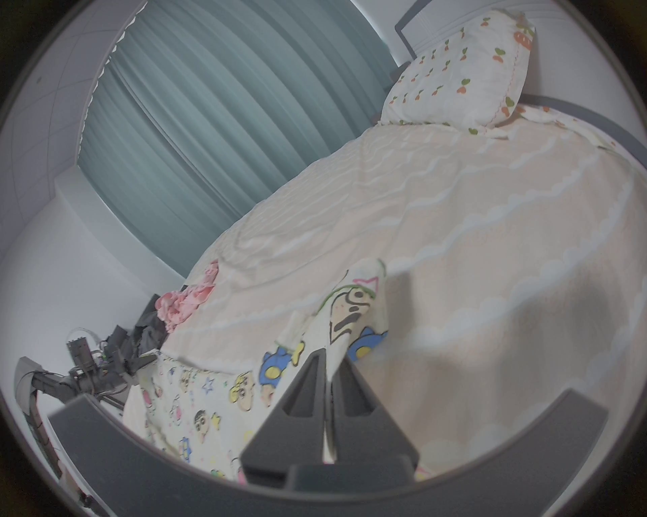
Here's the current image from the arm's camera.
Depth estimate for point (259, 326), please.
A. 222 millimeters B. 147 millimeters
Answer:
A
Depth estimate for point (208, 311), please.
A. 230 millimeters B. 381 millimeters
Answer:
B
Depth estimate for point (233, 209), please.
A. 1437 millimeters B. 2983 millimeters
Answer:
A
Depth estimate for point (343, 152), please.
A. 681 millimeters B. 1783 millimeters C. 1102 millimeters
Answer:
A
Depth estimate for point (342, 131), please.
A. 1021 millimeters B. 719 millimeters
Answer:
A
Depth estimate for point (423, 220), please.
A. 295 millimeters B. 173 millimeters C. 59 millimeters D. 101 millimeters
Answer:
B
